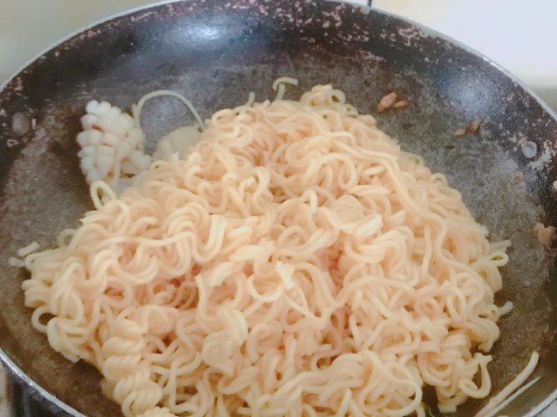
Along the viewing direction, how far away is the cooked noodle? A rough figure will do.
449 mm.
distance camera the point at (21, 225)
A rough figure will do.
457 mm.
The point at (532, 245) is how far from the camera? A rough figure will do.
475 mm.
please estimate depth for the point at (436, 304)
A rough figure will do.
465 mm.
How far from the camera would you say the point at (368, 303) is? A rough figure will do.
454 mm.
